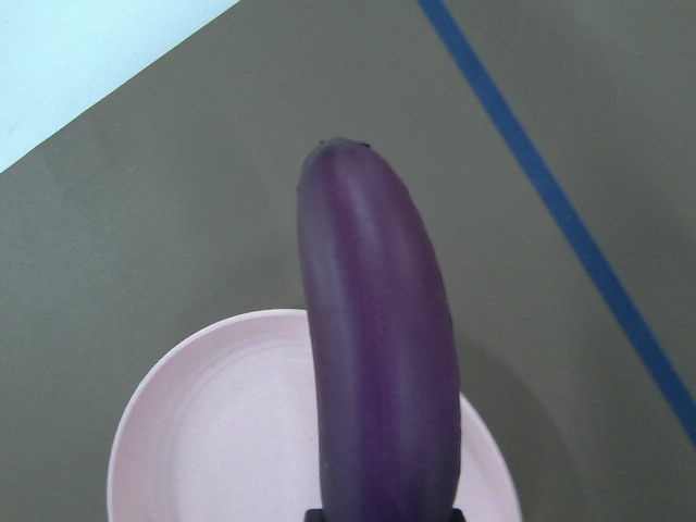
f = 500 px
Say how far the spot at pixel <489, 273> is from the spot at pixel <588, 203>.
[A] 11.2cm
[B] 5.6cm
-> B
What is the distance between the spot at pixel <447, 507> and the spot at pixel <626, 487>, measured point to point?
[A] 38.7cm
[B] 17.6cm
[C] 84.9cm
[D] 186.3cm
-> B
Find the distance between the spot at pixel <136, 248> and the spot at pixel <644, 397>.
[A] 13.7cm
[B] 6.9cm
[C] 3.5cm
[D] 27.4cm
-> D
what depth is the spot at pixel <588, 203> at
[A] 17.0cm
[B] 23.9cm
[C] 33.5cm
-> B
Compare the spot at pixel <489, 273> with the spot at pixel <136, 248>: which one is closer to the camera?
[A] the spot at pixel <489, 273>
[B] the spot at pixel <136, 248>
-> A
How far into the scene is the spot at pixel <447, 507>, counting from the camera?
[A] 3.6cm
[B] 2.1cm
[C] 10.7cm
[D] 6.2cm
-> C
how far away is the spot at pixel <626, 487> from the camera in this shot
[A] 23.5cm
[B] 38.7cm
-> A
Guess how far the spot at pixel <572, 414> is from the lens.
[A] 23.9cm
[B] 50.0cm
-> A
